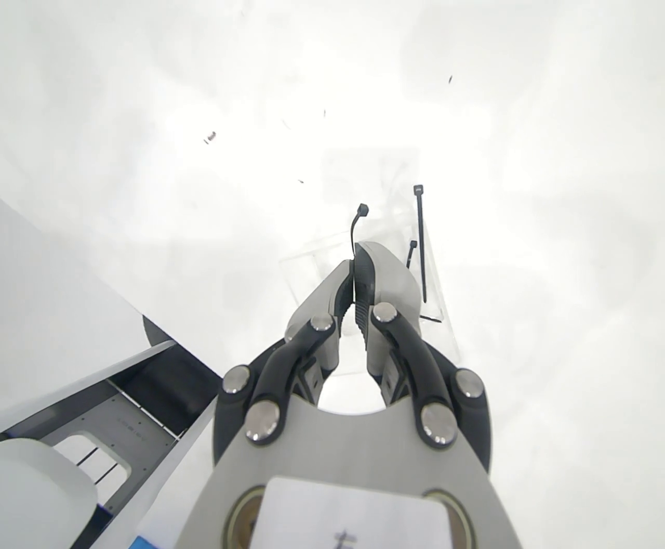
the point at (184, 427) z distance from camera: 57.2cm
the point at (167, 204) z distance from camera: 20.4cm
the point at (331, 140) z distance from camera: 15.8cm
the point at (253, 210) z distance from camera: 18.8cm
